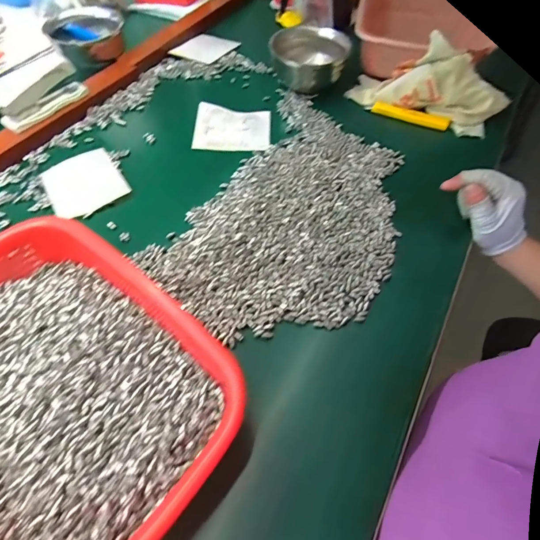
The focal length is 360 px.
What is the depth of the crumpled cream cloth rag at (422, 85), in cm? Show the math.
Edge pixels: (345, 93), (510, 102)
Physical size ≈ 25.0 cm
Size in the image = √((510 - 345)² + (102 - 93)²) = 165 px
Depth = focal length · physical size / size in the image = 360 · 25.0 / 165 = 54.5 cm
